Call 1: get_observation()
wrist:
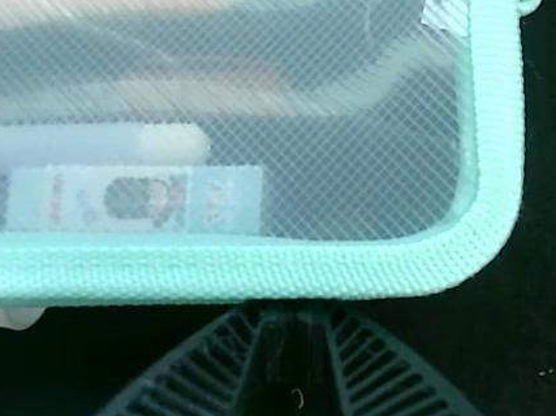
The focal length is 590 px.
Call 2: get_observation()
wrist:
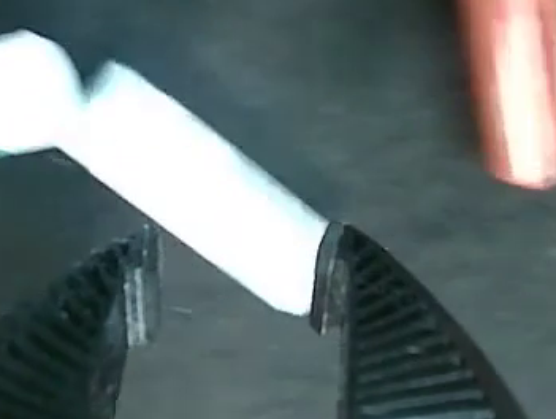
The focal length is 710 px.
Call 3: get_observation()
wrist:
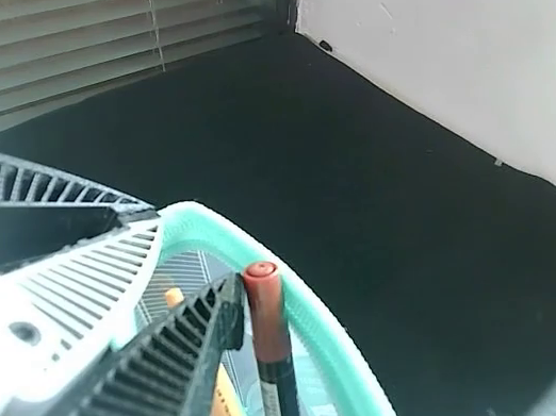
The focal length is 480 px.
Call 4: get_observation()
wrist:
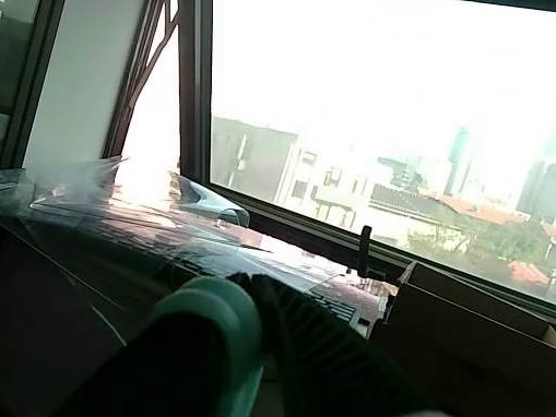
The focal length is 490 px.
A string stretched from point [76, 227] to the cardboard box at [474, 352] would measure 58.1cm.
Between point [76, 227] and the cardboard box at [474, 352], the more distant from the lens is point [76, 227].
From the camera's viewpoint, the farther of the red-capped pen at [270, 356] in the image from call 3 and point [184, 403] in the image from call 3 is the red-capped pen at [270, 356] in the image from call 3.
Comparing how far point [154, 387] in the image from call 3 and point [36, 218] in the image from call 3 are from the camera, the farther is point [36, 218] in the image from call 3.
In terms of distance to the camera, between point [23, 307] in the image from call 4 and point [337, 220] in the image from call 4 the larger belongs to point [337, 220] in the image from call 4.
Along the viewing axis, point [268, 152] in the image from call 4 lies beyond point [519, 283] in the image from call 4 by 20.3cm.
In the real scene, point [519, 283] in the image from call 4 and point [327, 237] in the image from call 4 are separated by 40.0cm, point to point.
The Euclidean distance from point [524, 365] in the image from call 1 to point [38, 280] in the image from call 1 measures 11.0cm.
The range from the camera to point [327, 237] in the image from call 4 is 110.6cm.
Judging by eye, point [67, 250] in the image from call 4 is 76.7cm from the camera.
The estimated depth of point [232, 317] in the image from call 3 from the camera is 12.4cm.
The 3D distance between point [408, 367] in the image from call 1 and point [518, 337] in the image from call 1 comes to 5.4cm.
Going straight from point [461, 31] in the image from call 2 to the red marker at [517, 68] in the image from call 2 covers 1.4cm.
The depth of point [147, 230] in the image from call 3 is 14.4cm.
